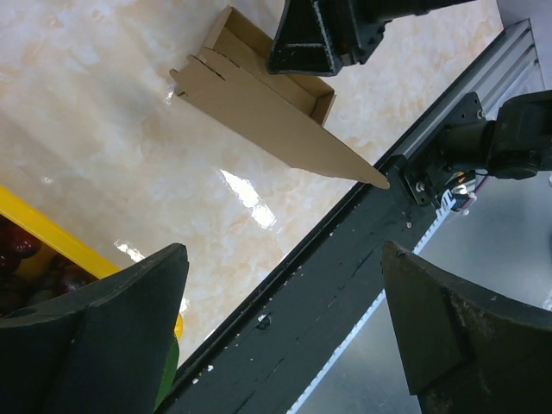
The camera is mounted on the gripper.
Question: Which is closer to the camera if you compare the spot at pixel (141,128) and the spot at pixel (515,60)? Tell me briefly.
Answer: The spot at pixel (141,128), it seems.

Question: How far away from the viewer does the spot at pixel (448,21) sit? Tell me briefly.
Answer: Somewhere near 464 mm.

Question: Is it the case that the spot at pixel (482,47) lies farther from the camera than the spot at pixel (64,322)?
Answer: yes

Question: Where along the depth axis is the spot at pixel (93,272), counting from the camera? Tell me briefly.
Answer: Estimated at 205 mm.

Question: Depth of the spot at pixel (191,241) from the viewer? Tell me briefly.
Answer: About 300 mm from the camera.

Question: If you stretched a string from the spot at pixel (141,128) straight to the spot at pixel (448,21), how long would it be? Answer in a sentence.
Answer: I'd say 442 mm.

